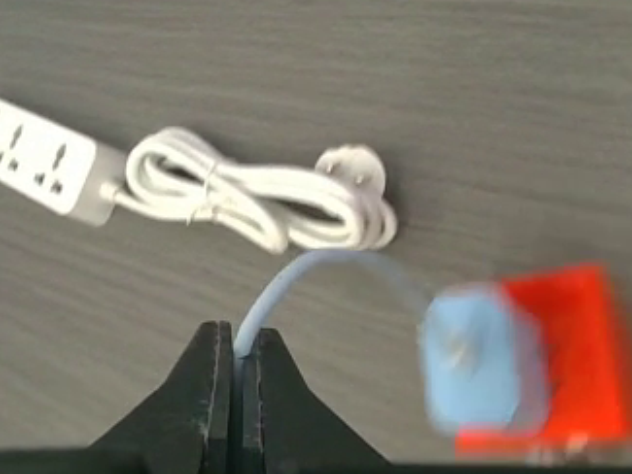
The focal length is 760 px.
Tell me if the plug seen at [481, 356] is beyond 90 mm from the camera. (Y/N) Y
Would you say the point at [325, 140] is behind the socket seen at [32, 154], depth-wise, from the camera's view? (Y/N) N
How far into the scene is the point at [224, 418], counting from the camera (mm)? approximately 94 mm
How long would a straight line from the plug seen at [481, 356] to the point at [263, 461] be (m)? approximately 0.15 m
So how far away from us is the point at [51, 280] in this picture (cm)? approximately 48 cm
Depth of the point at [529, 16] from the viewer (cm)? approximately 36 cm
